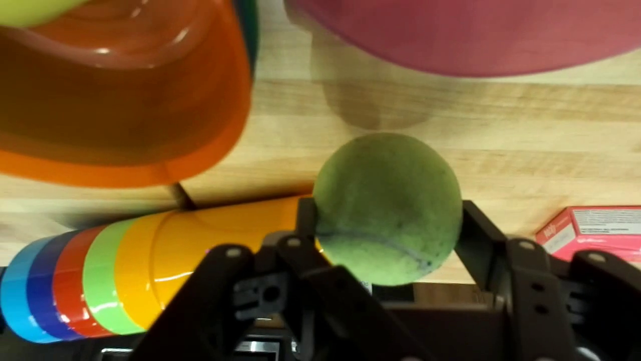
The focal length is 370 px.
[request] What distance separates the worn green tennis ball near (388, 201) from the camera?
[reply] Judging by eye, the worn green tennis ball near (388, 201) is 14.3 centimeters from the camera.
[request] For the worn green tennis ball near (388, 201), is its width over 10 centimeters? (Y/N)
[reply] N
